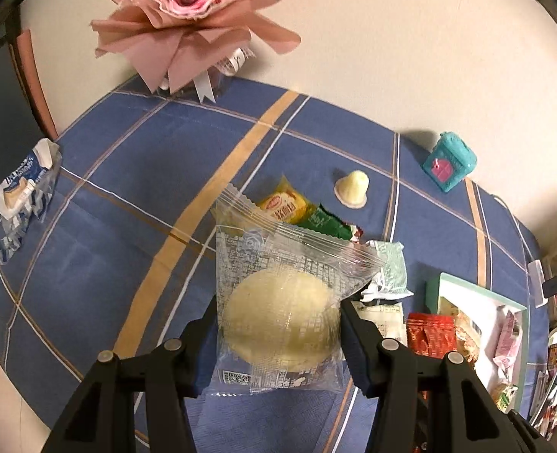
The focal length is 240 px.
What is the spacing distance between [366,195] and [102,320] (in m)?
0.36

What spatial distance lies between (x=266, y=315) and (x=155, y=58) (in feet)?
1.15

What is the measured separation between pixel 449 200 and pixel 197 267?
0.43 metres

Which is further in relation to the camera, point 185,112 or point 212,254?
point 185,112

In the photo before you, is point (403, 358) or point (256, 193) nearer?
point (403, 358)

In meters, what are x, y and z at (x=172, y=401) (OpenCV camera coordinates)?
(-0.029, 0.047, 0.046)

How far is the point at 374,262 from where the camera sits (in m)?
0.11

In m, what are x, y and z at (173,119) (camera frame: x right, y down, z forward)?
(-0.179, -0.185, 0.345)

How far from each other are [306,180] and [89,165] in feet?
1.12

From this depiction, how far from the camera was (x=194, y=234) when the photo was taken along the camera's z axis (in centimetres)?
24.8

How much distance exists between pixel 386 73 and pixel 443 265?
1.155ft

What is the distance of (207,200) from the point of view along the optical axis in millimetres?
272

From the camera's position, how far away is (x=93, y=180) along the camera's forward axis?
0.865 ft

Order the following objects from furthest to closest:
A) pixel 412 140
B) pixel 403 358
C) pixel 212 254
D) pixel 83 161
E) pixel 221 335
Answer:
pixel 412 140
pixel 83 161
pixel 212 254
pixel 221 335
pixel 403 358

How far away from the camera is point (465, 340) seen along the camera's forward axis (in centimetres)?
18.4

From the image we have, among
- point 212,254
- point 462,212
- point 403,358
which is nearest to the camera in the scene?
point 403,358

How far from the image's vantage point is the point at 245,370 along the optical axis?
8.7cm

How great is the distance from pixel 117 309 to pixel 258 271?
19.7cm

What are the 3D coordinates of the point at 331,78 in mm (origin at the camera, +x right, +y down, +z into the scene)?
(104, -294, 393)

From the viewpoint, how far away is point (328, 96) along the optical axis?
0.43 m

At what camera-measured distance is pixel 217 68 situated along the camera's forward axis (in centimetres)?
29.6

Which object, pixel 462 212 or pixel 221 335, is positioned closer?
pixel 221 335

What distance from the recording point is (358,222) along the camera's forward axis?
28.9cm
